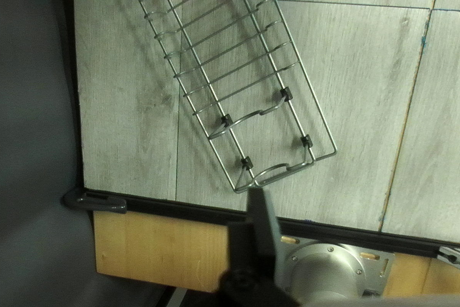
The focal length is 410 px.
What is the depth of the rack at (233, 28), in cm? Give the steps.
Real size ≈ 16.7 cm
Opposite edges: (186, 99), (298, 52)
Size in the image = √((298 − 186)² + (99 − 52)²) = 121 px
Distance from the camera = focal length × real size / size in the image = 410 × 16.7 / 121 = 56.6 cm
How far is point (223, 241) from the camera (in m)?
0.66
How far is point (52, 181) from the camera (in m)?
0.61
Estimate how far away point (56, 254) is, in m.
0.62
